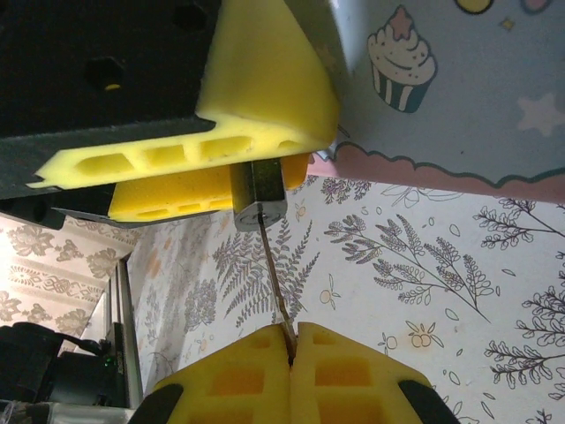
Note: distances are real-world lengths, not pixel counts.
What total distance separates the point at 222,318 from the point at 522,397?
21.8 centimetres

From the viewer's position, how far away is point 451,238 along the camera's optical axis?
153 mm

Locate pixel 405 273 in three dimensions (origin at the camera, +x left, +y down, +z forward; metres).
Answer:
(-0.058, 0.029, 0.165)

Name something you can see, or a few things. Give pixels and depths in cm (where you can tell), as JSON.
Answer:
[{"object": "key", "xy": [275, 275]}, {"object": "padlock", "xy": [258, 187], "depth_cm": 7.7}, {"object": "tin", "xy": [441, 79], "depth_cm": 7.2}]

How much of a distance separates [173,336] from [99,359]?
0.504 ft

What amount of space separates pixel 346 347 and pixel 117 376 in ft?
1.420

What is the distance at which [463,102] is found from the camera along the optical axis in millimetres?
70

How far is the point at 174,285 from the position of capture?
40.0cm

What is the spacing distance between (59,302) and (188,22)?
0.787 m

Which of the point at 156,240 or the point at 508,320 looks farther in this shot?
the point at 156,240

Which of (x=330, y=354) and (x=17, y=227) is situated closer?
(x=330, y=354)

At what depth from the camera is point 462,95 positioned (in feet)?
0.230

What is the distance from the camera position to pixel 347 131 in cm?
9.3

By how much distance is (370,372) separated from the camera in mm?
67

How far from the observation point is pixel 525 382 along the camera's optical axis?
0.112 meters

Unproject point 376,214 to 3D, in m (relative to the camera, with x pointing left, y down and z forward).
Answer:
(-0.052, 0.001, 0.195)

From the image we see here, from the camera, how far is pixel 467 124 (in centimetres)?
7.2

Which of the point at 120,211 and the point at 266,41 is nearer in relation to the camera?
the point at 266,41
